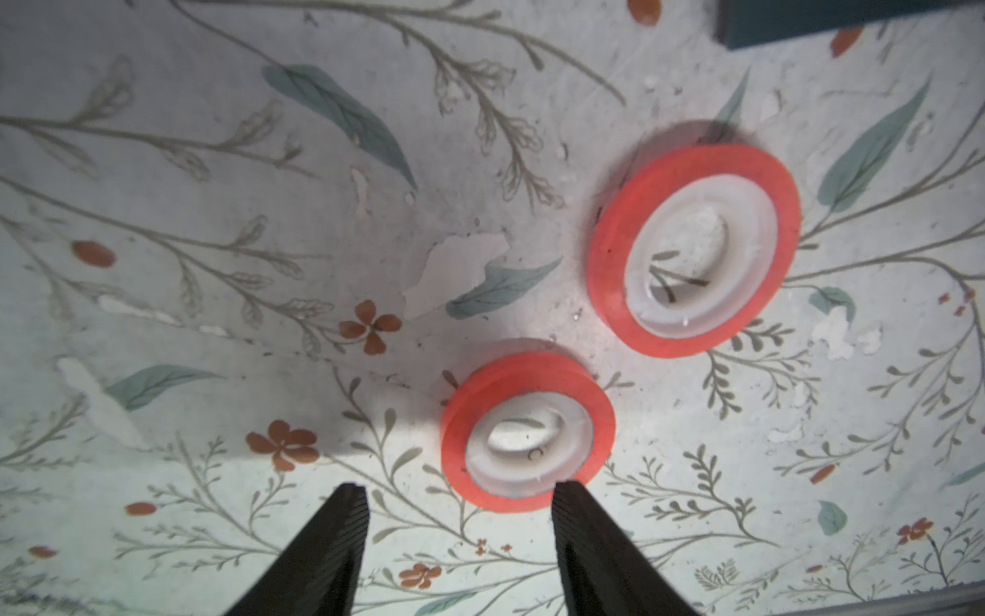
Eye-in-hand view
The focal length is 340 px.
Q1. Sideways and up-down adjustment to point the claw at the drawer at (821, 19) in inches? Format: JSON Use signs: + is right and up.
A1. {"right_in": 3, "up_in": 4}

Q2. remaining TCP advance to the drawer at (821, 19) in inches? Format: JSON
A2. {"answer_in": 1}

